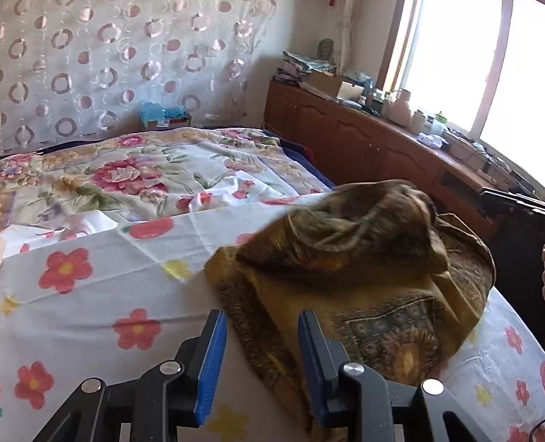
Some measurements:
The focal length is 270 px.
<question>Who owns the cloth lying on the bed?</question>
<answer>Can't tell from the photo.</answer>
<question>Is the white flower-printed sheet at <104, 300> more remote from the camera than the point at <216, 321>?</question>
<answer>yes</answer>
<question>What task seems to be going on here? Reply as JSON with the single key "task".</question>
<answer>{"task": "handling or folding a piece of fabric on a bed"}</answer>
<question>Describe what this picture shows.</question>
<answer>Black robotic grippers are over a bed with a white flower-printed sheet, where a crumpled brown and gold patterned cloth lies, with a cluttered wooden cabinet by a bright window behind it.</answer>
